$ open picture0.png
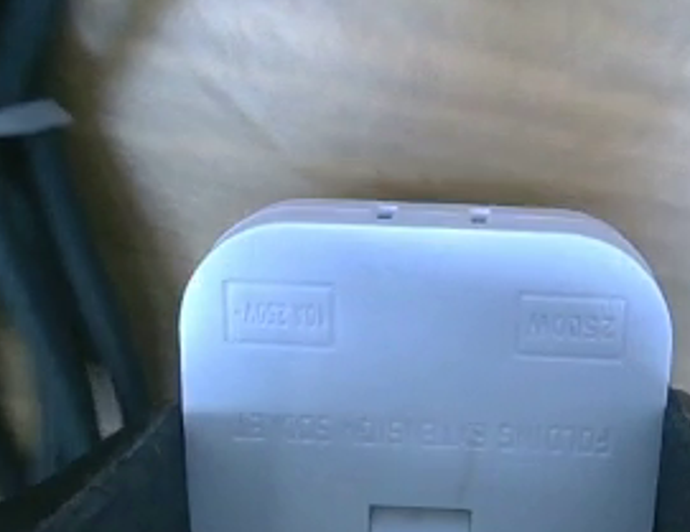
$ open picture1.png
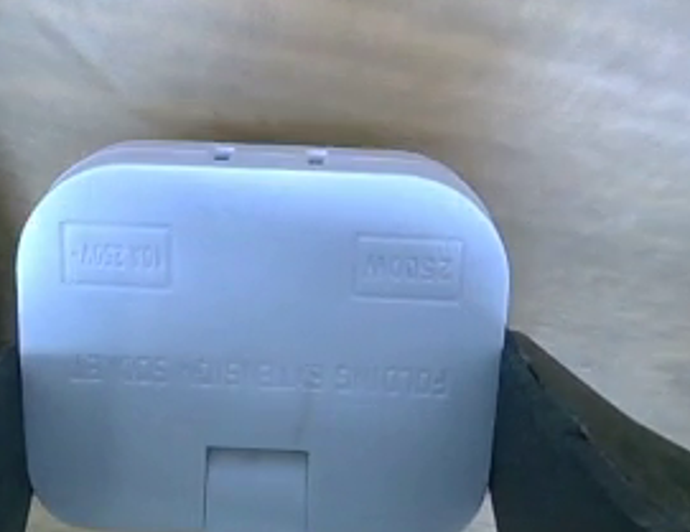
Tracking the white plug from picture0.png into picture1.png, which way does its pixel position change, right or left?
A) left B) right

A)

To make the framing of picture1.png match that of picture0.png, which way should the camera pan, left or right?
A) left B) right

A)

